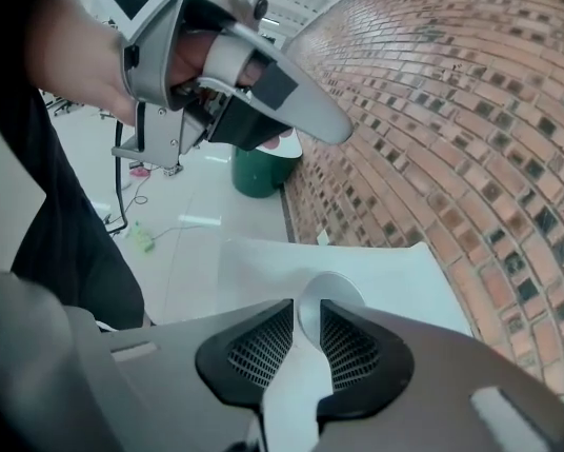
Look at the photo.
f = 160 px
[request] What's farther from the viewpoint: the point at x=410, y=259 or the point at x=262, y=207?
Options: the point at x=262, y=207 | the point at x=410, y=259
[reply] the point at x=262, y=207
[request] What distance separates the point at x=265, y=139 from the camera?
Options: 8.7 inches | 5.1 inches
[reply] 5.1 inches
[request] Between the point at x=439, y=300 and the point at x=269, y=178, which is at greater depth?
Options: the point at x=269, y=178 | the point at x=439, y=300
[reply] the point at x=269, y=178
[request] The point at x=265, y=139 is how far from the point at x=187, y=165?
Options: 66.7 inches | 31.5 inches
[reply] 66.7 inches
[request] How far away from the viewer does the point at x=187, y=165 sit?
Options: 114.9 inches | 56.9 inches
[reply] 56.9 inches
[request] For this image, is the point at x=188, y=139 less than 8 inches away from the camera?
Options: No | Yes
[reply] Yes
[request] Between the point at x=410, y=259 and the point at x=188, y=139, what's the distance?
Options: 85.7 inches | 9.0 inches | 19.1 inches | 40.5 inches
[reply] 19.1 inches
